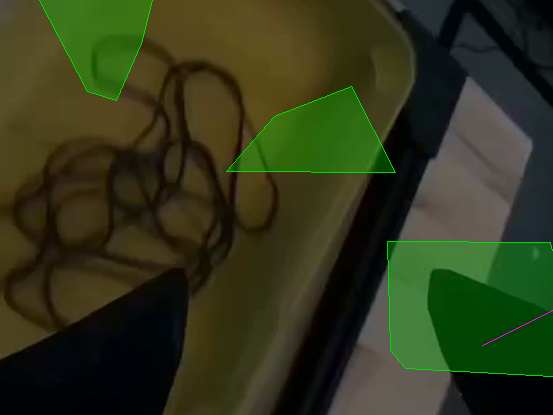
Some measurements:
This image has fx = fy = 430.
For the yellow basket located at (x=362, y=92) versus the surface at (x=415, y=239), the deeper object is the surface at (x=415, y=239).
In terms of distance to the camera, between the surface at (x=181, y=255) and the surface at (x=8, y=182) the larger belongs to the surface at (x=181, y=255).
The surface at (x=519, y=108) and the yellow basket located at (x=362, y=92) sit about 1.712 metres from each other.
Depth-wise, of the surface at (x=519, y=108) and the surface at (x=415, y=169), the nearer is the surface at (x=415, y=169).
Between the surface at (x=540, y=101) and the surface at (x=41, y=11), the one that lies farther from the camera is the surface at (x=540, y=101).
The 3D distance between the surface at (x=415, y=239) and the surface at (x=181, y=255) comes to 0.155 metres.
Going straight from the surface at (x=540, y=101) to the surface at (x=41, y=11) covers 1.923 metres.
